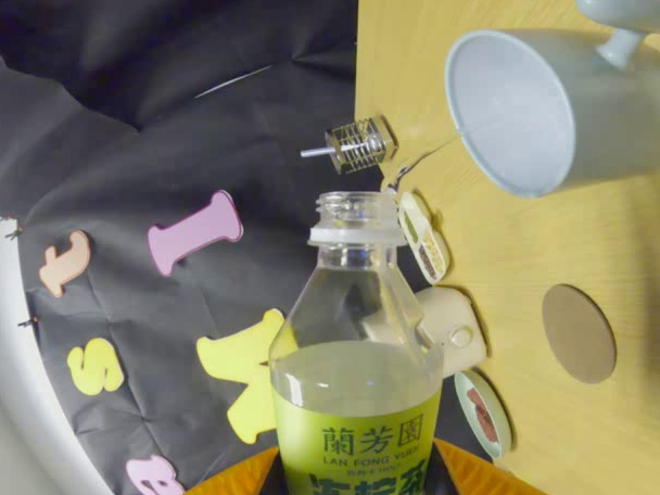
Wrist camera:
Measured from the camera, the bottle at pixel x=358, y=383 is 8.8 cm away.
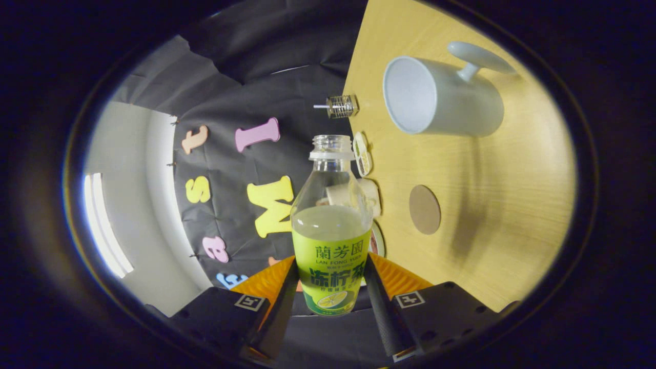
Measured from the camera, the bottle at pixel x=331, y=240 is 9.5 cm away.
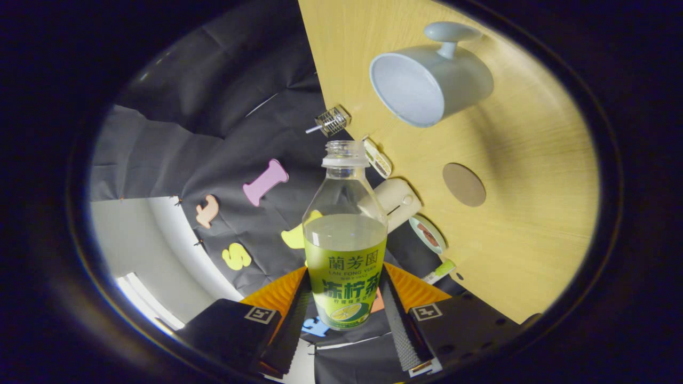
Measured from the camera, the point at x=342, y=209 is 10.4 cm away.
